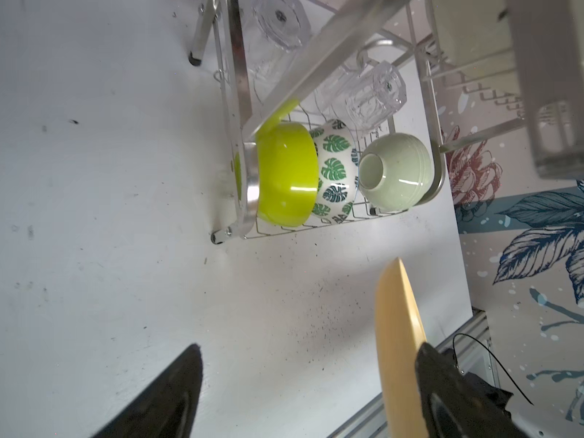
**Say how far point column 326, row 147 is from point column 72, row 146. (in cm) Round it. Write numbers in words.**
twenty-six centimetres

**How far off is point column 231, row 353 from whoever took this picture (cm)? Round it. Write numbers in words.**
thirty-three centimetres

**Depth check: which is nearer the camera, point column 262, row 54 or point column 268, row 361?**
point column 262, row 54

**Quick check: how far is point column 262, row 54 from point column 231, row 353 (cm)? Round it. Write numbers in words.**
thirty-four centimetres

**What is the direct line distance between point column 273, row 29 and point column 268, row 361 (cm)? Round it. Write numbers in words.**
thirty-eight centimetres

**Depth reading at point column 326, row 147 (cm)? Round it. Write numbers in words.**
twenty-six centimetres

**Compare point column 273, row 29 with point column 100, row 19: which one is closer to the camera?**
point column 273, row 29

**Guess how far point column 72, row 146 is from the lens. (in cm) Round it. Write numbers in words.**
twenty-seven centimetres

